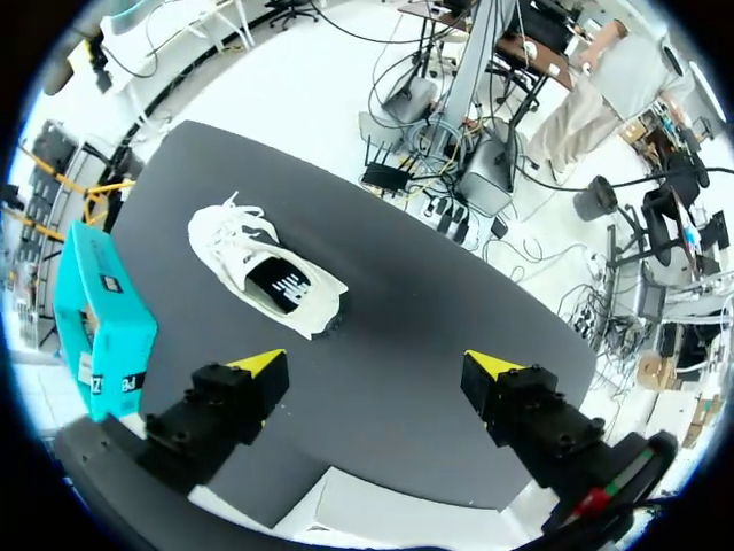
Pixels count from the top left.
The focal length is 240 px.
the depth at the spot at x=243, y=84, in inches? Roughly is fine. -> 54
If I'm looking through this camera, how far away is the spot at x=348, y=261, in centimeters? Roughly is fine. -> 35
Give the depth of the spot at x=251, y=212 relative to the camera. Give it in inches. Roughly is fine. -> 14
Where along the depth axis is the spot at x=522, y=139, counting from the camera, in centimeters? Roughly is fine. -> 90
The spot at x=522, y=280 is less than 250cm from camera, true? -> Yes
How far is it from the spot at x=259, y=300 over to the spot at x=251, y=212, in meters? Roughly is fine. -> 0.18
